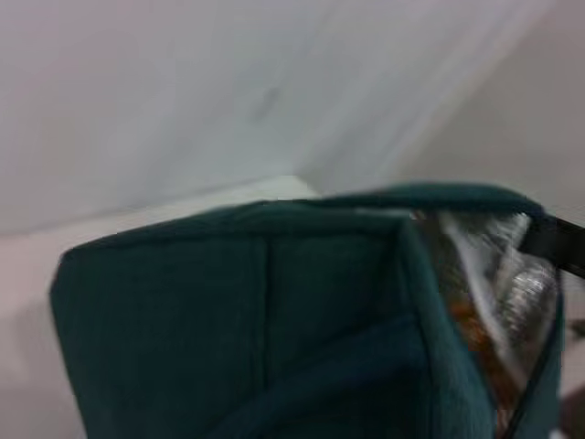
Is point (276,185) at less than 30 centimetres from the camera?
no

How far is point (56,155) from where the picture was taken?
around 36.7 centimetres

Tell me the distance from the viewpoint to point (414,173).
around 163.5 centimetres

